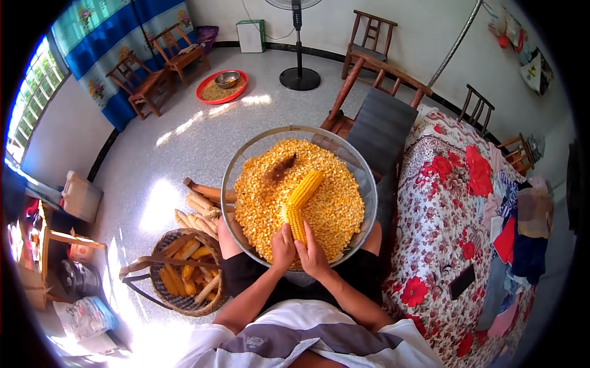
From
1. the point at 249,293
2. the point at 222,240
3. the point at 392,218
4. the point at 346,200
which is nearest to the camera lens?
the point at 249,293

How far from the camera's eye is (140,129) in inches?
49.14

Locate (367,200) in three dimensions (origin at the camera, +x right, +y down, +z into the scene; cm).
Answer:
(26.4, 5.4, 64.1)

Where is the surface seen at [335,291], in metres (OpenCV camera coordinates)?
(0.108, 0.271, 0.424)

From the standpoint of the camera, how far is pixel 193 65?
1.515 m

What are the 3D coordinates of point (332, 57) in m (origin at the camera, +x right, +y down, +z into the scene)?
(0.425, -1.405, 1.685)

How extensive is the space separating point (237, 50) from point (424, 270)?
2620 millimetres

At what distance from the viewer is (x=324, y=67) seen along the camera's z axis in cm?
163.1

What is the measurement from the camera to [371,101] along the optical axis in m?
0.756

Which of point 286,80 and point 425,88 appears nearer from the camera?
point 425,88

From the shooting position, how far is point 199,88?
1414mm

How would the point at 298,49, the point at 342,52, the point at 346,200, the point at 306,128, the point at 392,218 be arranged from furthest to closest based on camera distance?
the point at 342,52 > the point at 298,49 > the point at 392,218 > the point at 306,128 > the point at 346,200

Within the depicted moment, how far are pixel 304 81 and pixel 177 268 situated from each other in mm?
1646

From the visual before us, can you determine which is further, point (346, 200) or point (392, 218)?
point (392, 218)

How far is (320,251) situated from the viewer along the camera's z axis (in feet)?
1.527

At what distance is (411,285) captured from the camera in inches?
18.79

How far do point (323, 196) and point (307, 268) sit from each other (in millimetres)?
252

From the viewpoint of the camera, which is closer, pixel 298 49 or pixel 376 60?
pixel 376 60

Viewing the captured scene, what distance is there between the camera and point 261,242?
21.74 inches

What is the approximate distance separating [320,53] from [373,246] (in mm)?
2025

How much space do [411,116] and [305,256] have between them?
0.740 meters

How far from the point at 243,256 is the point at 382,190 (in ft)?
3.201

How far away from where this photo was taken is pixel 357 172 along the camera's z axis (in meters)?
0.679
